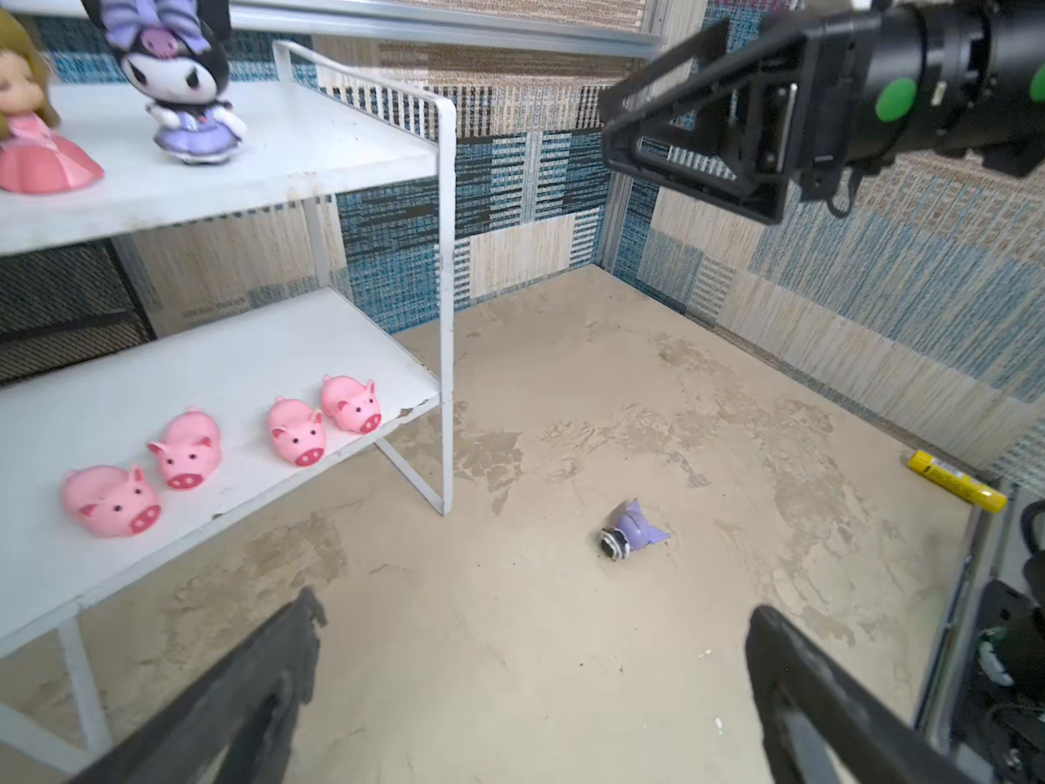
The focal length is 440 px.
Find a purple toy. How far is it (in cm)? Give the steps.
Position in the image: (633, 534)
Edge pixels: (610, 556), (647, 522)
Span in pixels = √((647 − 610)² + (556 − 522)²) = 50 px
Actual span ≈ 5.0 cm
Depth = focal length × actual span ÷ span in pixels = 440 × 5.0 ÷ 50 = 44.0 cm
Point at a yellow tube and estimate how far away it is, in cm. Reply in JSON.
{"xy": [973, 491], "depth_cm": 55.5}
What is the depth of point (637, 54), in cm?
70.5
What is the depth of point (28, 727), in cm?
23.3
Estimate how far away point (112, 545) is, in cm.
24.0
